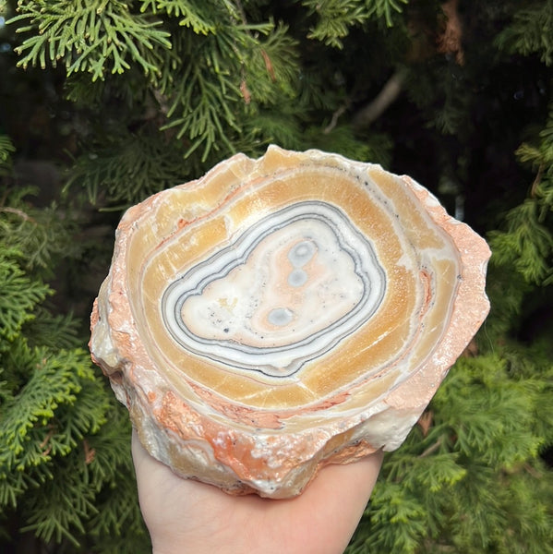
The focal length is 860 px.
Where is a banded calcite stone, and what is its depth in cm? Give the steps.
Pixel: (284, 315)
Edge pixels: (110, 379), (486, 246)
Span in the image = √((486 − 110)² + (379 − 246)²) = 399 px
Actual span ≈ 15.0 cm
Distance = focal length × actual span ÷ span in the image = 860 × 15.0 ÷ 399 = 32.3 cm
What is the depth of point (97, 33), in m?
0.339
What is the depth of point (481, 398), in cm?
42.5
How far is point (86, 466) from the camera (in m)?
0.418
